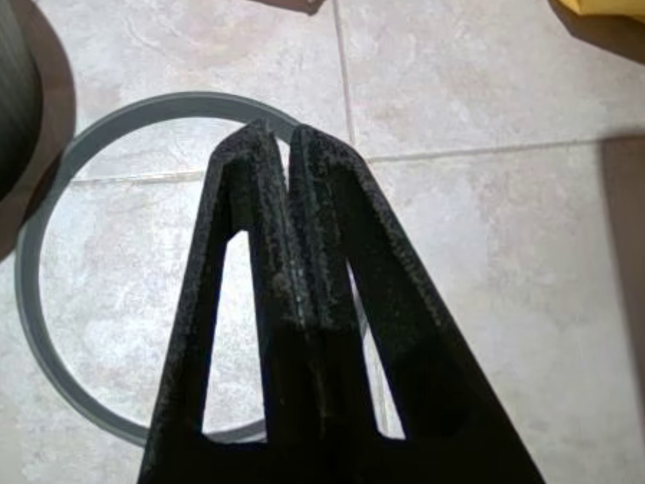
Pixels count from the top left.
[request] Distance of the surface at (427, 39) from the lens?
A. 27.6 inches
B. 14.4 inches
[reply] A
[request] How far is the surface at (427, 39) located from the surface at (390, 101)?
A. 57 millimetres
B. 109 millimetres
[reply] A
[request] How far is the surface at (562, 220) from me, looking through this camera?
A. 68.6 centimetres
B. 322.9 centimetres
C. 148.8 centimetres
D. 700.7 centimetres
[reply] A
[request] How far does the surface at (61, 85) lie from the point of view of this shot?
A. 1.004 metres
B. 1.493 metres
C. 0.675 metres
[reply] C
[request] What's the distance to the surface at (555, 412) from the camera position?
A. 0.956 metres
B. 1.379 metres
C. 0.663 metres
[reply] C
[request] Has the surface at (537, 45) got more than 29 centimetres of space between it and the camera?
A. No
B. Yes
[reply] B
